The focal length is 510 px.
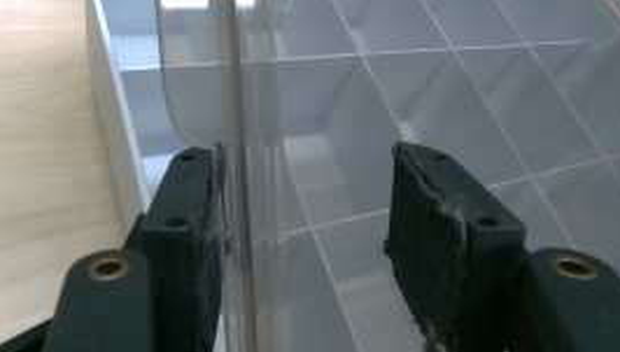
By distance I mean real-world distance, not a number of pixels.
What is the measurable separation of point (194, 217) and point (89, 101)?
7.73 inches

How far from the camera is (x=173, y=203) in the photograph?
8.0 cm

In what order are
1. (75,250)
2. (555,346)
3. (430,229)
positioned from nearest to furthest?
(555,346), (430,229), (75,250)

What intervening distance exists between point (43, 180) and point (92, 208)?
0.082 ft

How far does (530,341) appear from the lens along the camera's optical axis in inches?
2.74

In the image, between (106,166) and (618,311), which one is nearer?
(618,311)

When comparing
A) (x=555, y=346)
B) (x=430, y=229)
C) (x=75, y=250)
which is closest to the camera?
(x=555, y=346)

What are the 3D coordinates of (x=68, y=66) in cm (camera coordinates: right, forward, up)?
(-12.4, 24.8, 5.6)

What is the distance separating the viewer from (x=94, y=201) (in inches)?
8.73

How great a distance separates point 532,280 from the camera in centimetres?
6.9

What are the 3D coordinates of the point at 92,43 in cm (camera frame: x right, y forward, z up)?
(-9.4, 20.7, 5.7)

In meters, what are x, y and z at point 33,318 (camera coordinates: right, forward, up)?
(-0.108, 0.191, -0.056)

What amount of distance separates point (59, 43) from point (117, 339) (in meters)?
0.24

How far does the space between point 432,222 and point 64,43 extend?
0.782ft

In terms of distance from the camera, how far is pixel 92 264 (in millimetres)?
69

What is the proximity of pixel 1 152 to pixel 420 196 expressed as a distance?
0.663ft

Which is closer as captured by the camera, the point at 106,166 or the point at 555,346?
the point at 555,346

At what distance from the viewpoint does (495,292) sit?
0.08 metres

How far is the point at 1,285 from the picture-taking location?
7.55 inches

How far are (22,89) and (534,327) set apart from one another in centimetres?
24.3

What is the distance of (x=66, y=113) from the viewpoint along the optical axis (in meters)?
0.24

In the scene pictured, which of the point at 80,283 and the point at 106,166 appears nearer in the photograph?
the point at 80,283

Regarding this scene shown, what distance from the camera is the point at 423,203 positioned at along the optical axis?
0.282ft
